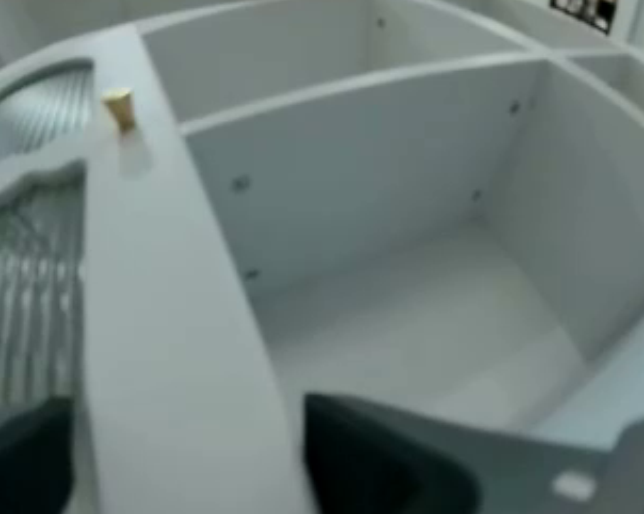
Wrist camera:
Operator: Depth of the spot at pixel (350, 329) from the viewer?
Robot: About 37.2 centimetres
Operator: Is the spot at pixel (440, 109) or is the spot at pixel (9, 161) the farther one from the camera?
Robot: The spot at pixel (440, 109)
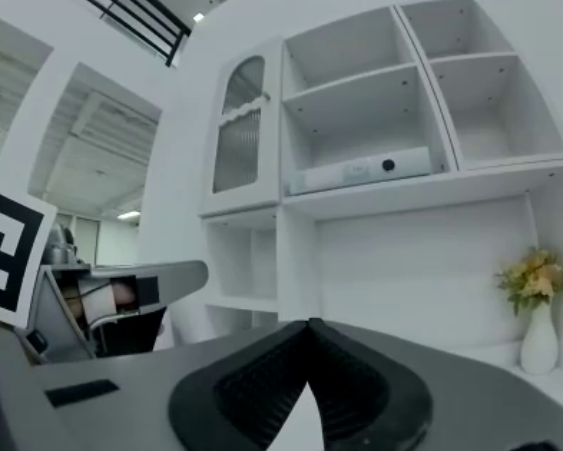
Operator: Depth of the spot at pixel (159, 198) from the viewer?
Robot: About 128.0 centimetres
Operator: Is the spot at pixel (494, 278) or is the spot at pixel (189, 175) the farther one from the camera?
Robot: The spot at pixel (189, 175)
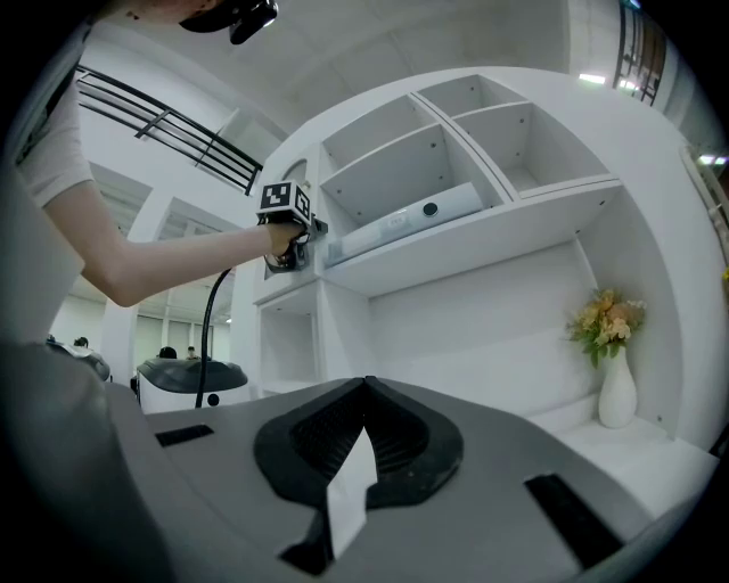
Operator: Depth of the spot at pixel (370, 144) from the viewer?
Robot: About 59.8 centimetres
